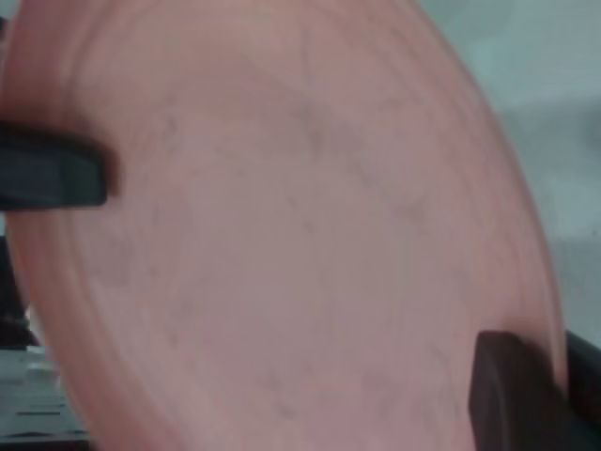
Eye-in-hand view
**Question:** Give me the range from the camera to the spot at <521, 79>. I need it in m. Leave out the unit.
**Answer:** 0.270

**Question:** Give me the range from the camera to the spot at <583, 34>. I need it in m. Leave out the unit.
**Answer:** 0.250

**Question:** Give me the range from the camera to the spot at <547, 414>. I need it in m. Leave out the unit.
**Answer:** 0.091

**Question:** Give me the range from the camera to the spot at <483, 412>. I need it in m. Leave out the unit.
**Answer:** 0.108

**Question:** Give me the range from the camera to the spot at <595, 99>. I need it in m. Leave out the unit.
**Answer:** 0.241

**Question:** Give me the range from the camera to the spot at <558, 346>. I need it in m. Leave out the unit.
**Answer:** 0.116

